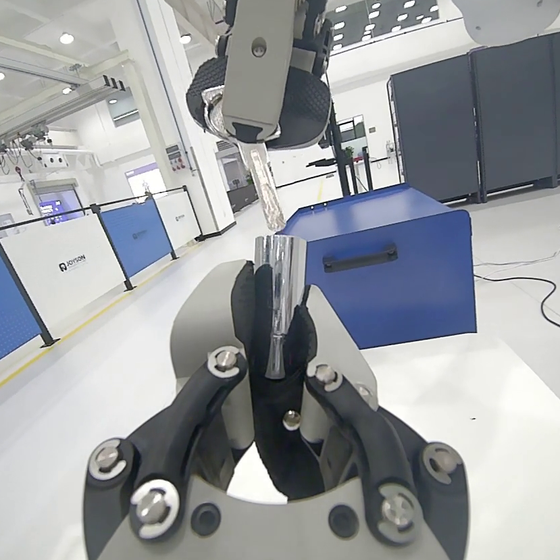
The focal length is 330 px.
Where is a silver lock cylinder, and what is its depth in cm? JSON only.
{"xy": [280, 282], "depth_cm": 11.7}
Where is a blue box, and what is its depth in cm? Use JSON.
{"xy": [397, 267], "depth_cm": 63.0}
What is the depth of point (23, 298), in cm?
295.5
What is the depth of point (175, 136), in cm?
558.3
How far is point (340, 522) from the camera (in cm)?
6.2
